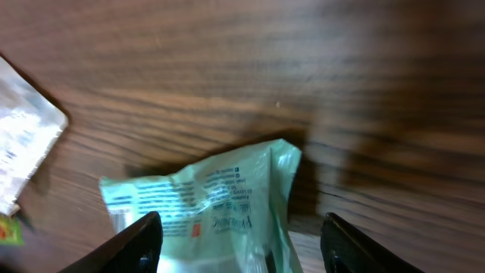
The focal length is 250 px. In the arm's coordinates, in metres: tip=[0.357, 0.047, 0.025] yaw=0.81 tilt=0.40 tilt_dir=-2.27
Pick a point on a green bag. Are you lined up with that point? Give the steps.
Green bag: at (220, 201)
Going straight down, the gripper lands at: (245, 215)
Error right in the picture ≈ -0.014 m
Error up in the picture ≈ -0.001 m
Picture right, in the arm's axes = (cos(yaw), sin(yaw)) = (cos(0.81), sin(0.81)) = (0.689, 0.724)
Picture up, in the arm's axes = (-sin(yaw), cos(yaw)) = (-0.724, 0.689)
Move = error right * picture right + error up * picture up = -0.014 * (0.689, 0.724) + (-0.001) * (-0.724, 0.689) = (-0.009, -0.011) m
Goal = tip + move = (0.357, 0.047) + (-0.009, -0.011) = (0.348, 0.036) m
Length of the move = sqrt((-0.009)^2 + (-0.011)^2) = 0.014 m
Lined up (within 0.02 m)? 0.014 < 0.02, so yes
